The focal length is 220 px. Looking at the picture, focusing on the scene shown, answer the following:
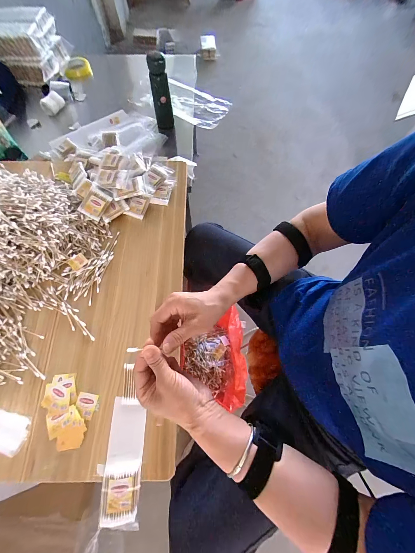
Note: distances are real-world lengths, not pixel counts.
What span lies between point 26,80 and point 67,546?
6.170 ft

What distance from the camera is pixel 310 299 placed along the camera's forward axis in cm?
45.7

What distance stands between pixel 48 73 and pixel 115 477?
143.6 cm

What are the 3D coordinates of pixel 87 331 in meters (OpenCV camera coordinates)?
(-0.277, 0.127, 0.514)

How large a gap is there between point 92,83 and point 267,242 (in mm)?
1458

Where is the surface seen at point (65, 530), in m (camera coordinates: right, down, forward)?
(-0.539, 0.966, 0.848)

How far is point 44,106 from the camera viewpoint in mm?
882

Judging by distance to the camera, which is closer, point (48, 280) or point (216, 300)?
point (216, 300)

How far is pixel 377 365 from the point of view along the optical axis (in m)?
0.213

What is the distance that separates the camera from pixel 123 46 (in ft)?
6.545

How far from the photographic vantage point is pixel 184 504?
19.78 inches

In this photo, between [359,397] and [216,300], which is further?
[216,300]

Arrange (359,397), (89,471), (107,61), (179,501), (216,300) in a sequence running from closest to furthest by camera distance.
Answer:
(359,397) < (216,300) < (89,471) < (179,501) < (107,61)

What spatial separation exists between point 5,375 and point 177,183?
65.0 centimetres

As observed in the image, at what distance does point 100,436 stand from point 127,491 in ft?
0.342

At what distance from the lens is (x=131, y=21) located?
5.661ft

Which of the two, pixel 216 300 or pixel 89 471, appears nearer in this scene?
pixel 216 300

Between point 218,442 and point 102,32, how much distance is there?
292.1 cm

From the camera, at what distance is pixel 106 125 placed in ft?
2.852

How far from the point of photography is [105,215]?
61.9 centimetres

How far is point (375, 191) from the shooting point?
29.8 cm

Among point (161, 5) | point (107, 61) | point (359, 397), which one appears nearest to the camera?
point (359, 397)

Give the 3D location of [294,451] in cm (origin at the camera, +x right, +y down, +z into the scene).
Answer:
(11.3, 22.6, 28.8)
